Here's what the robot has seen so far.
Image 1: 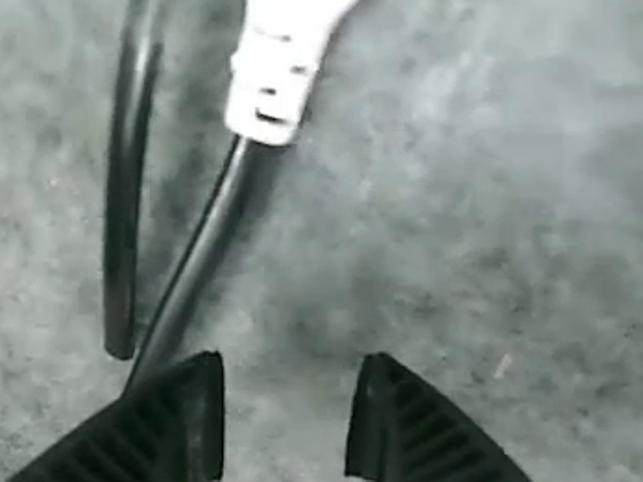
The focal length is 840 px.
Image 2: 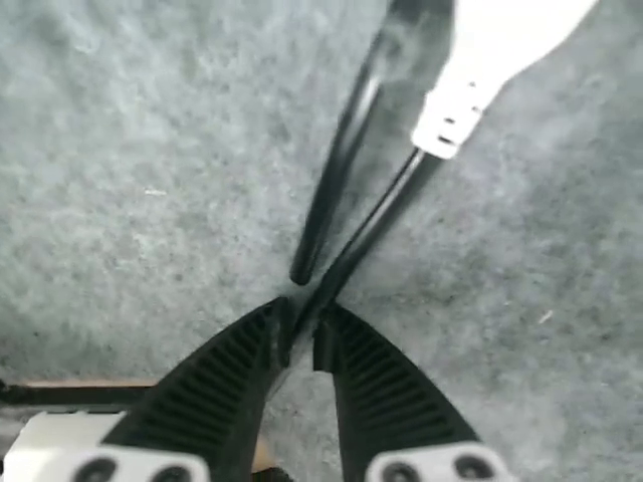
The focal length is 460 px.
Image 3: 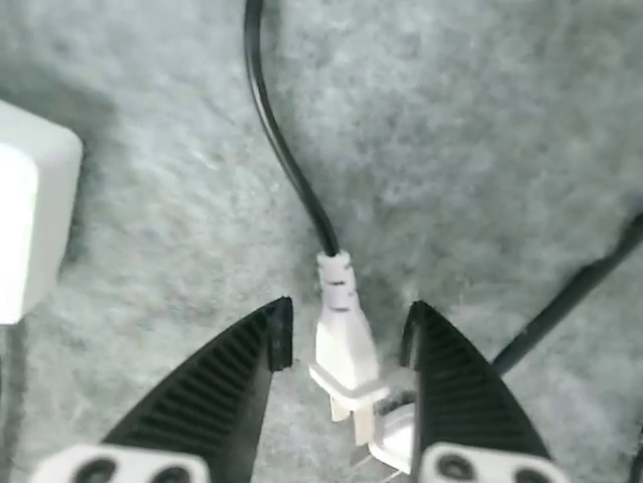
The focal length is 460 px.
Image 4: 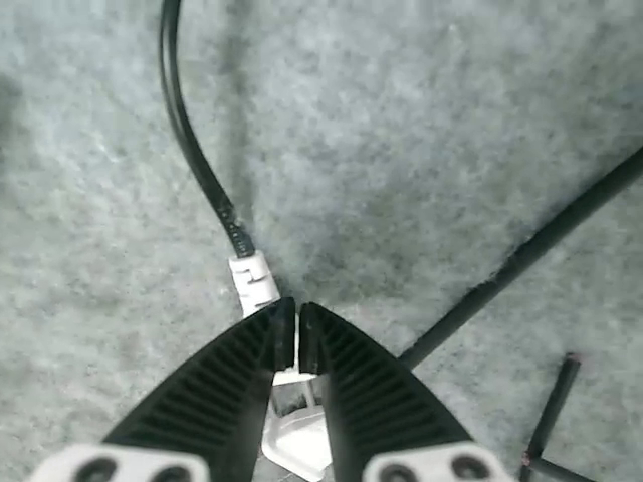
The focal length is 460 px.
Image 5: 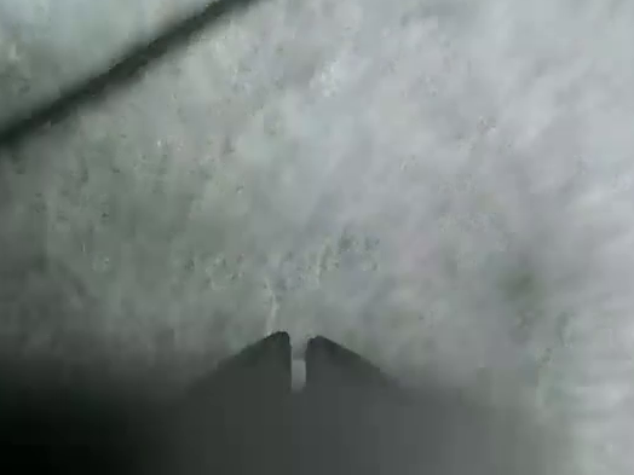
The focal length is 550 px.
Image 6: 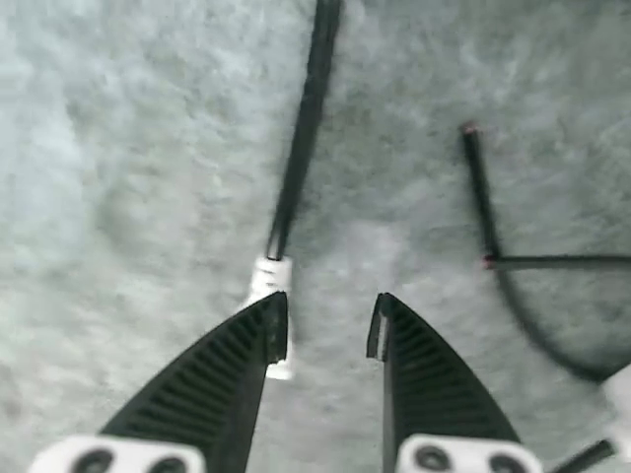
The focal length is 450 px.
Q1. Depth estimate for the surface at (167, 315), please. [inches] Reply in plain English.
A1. Along the camera's viewing axis, the surface at (167, 315) is 5.9 in out.

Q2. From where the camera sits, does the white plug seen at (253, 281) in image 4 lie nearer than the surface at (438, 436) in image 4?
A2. no

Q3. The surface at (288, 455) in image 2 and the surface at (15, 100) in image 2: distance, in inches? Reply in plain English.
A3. Straight-line distance, the surface at (288, 455) in image 2 to the surface at (15, 100) in image 2: 5.7 in.

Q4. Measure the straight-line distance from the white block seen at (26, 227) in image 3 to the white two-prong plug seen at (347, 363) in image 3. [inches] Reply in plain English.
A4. The 3D distance between the white block seen at (26, 227) in image 3 and the white two-prong plug seen at (347, 363) in image 3 comes to 3.4 in.

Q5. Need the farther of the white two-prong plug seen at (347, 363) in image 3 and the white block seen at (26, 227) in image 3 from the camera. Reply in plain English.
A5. Between the white two-prong plug seen at (347, 363) in image 3 and the white block seen at (26, 227) in image 3, the one lying at greater depth is the white two-prong plug.

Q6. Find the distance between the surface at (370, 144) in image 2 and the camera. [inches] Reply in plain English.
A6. In camera coordinates, the surface at (370, 144) in image 2 has a depth of 4.1 in.

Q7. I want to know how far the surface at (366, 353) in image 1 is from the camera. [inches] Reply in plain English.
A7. The surface at (366, 353) in image 1 has a depth from the camera of 5.7 in.

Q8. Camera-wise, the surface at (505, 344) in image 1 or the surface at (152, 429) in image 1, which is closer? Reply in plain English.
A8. Looking at the surface at (505, 344) in image 1 and the surface at (152, 429) in image 1, what sits nearer the lens is the surface at (152, 429) in image 1.

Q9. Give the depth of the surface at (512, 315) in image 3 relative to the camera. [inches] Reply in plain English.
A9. The distance from the camera to the surface at (512, 315) in image 3 is 5.4 in.

